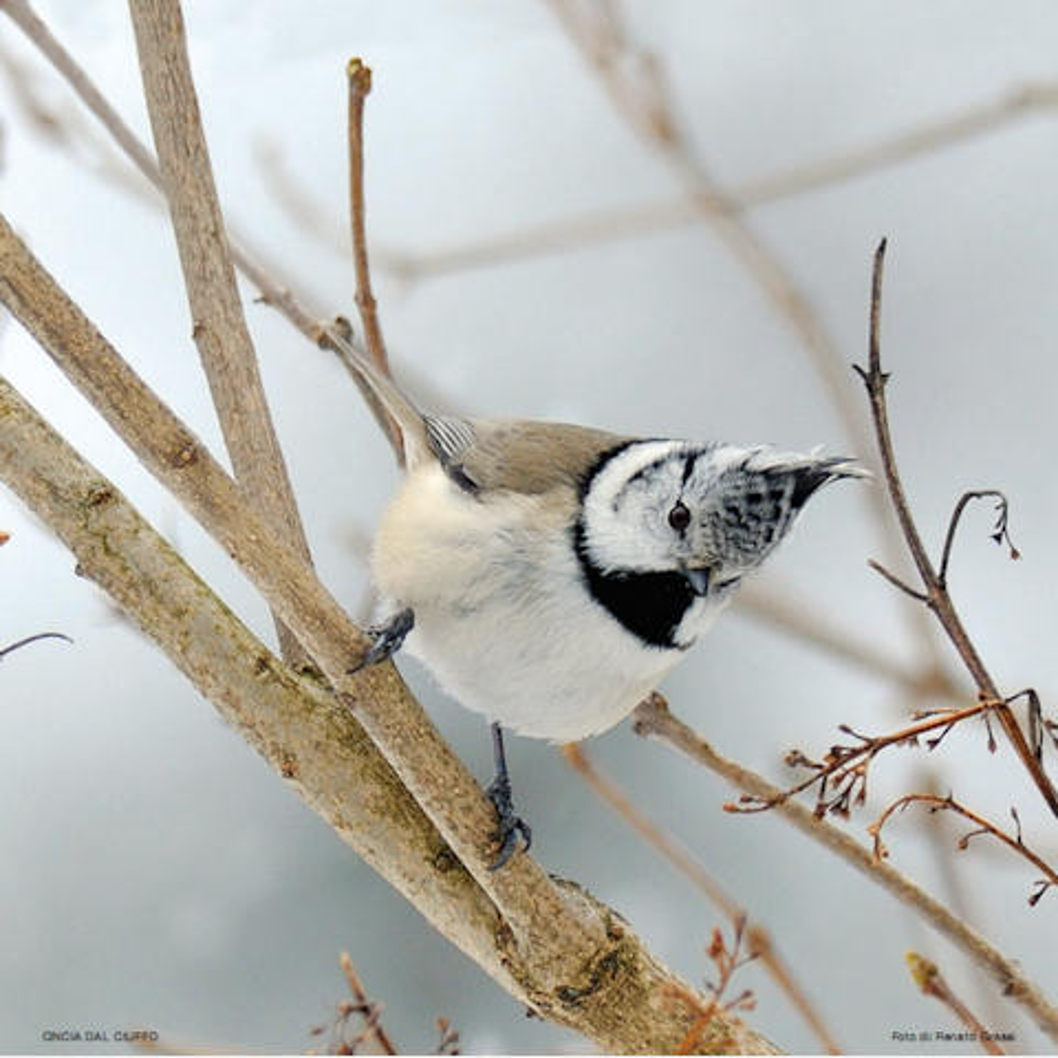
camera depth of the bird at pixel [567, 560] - 0.328 meters
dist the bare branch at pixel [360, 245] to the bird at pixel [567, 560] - 0.058 meters
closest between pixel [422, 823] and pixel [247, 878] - pixel [422, 823]
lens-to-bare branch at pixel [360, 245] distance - 0.331 meters
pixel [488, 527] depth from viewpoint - 0.333 meters
